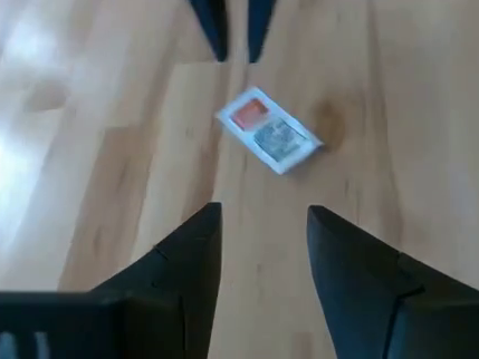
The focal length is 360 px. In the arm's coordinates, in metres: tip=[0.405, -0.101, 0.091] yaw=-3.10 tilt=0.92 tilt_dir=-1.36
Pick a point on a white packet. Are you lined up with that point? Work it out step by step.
White packet: at (269, 131)
Spot straight below the gripper: (297, 285)
Error right in the image ≈ -0.008 m
Error up in the image ≈ 0.088 m
Image right, in the arm's axes = (cos(yaw), sin(yaw)) = (cos(-3.10), sin(-3.10)) = (-0.999, -0.042)
Image up, in the arm's axes = (-sin(yaw), cos(yaw)) = (0.042, -0.999)
Move = error right × image right + error up × image up = -0.008 × (-0.999, -0.042) + 0.088 × (0.042, -0.999) = (0.012, -0.088) m
Target = tip + move = (0.405, -0.101) + (0.012, -0.088) = (0.417, -0.189) m
Distance to move = √(0.012² + (-0.088)²) = 0.089 m
Lined up (within 0.02 m)? 0.089 ≥ 0.02, so no
